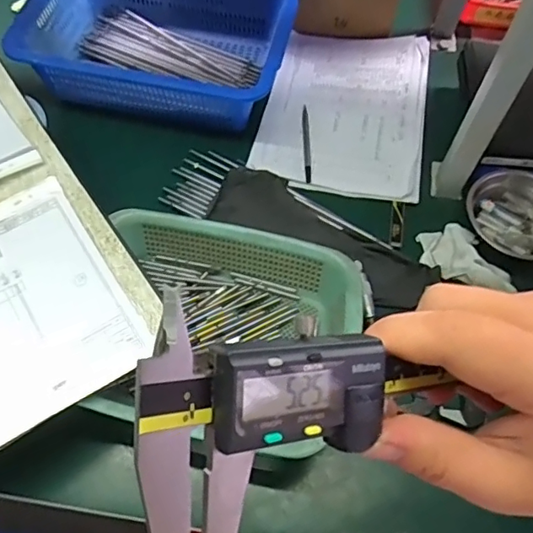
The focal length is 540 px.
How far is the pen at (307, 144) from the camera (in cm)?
75.1
